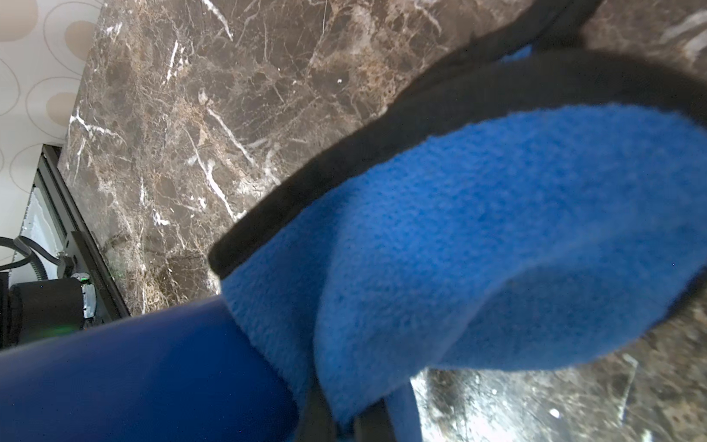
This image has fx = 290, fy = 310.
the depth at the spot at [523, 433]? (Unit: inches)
5.4 inches
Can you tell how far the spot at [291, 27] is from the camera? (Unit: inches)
8.3 inches
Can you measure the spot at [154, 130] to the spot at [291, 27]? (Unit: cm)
19.6 centimetres
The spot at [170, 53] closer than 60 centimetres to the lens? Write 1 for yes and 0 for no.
1
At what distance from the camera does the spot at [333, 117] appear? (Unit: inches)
7.5 inches
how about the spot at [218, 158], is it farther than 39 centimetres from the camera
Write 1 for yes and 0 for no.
0
